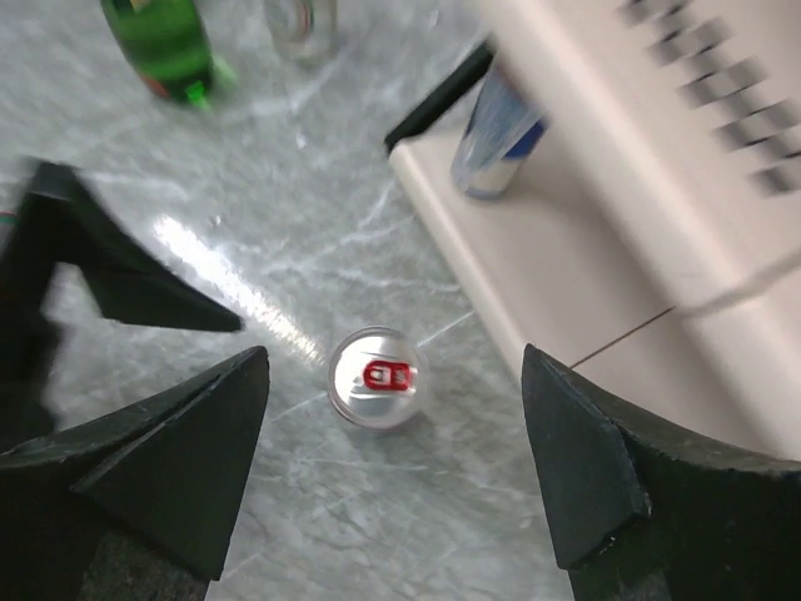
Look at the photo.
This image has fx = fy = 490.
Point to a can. (393, 363)
